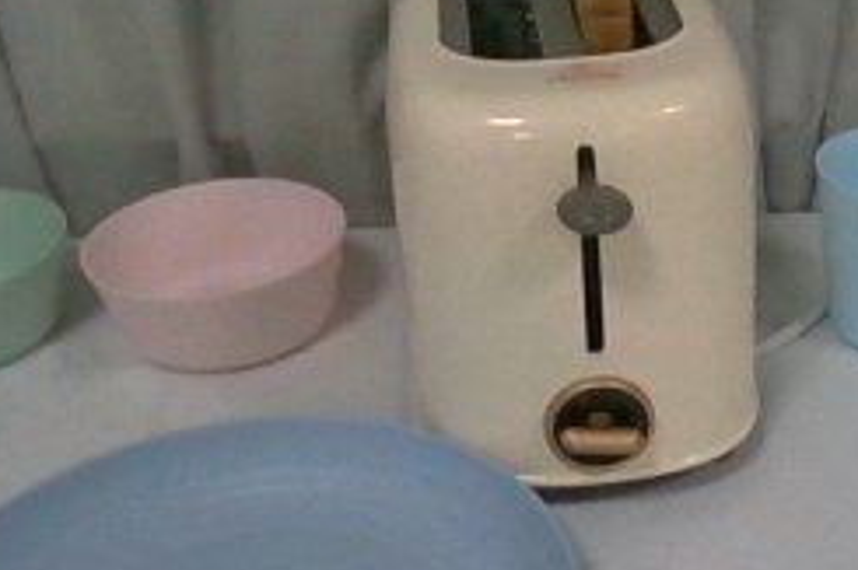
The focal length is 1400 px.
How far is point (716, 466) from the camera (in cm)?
55.4
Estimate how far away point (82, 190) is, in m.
0.717
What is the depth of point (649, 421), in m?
0.506
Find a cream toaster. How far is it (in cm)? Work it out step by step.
Location: (572, 183)
Endpoints: (400, 224), (755, 190)
Apparent size = √((755 − 400)² + (224 − 190)²) = 357 px
Real size ≈ 12.6 cm
Depth = focal length × real size / apparent size = 1400 × 12.6 / 357 = 49.4 cm
